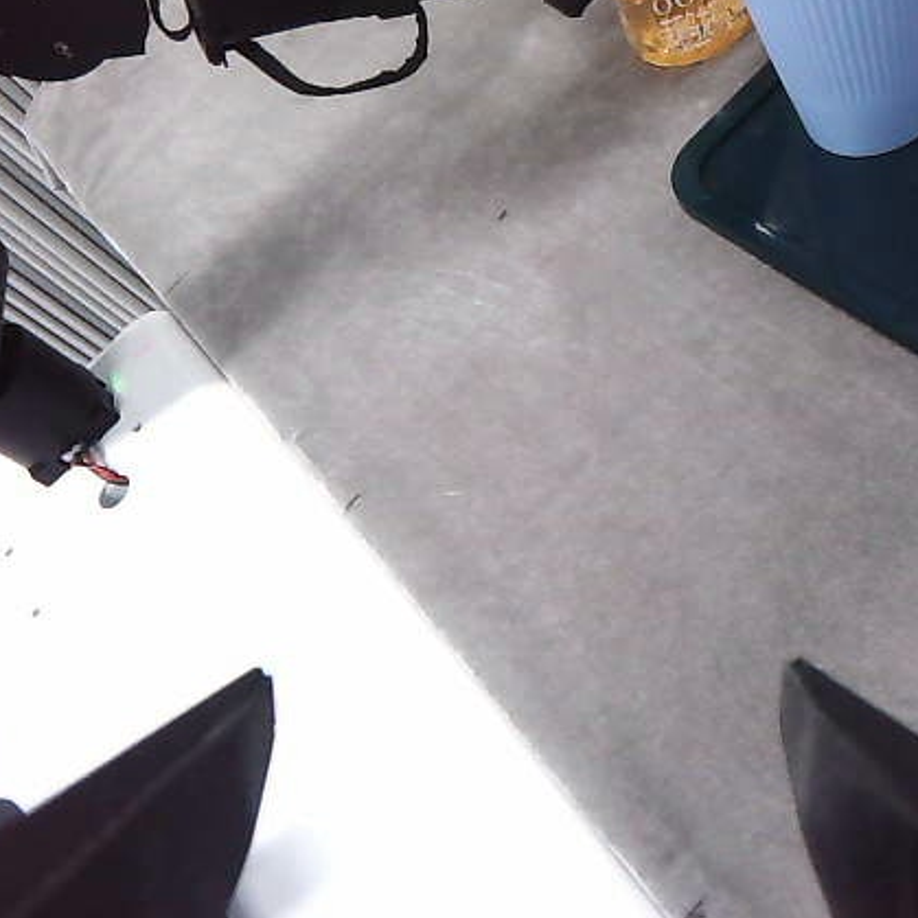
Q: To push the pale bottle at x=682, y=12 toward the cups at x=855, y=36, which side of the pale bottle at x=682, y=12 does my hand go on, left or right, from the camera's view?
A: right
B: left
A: B
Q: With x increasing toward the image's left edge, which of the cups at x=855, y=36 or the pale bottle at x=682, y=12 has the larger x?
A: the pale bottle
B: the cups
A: A
